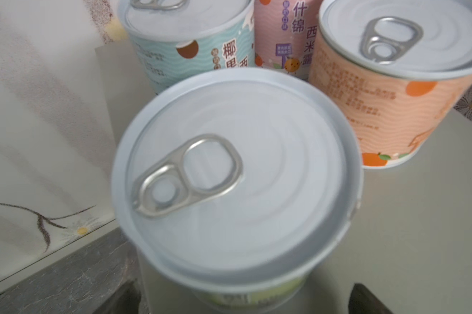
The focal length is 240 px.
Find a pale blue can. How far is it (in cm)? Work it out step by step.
Pixel: (186, 12)
Opposite edges: (131, 40), (253, 5)
Span in pixels = sqrt((253 - 131)^2 + (40 - 5)^2) = 127 px
True span ≈ 6.5 cm
Distance from the camera = focal length * true span / span in pixels = 240 * 6.5 / 127 = 12.3 cm
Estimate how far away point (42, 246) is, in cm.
48.0
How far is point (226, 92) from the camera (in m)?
0.093
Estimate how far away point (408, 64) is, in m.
0.094
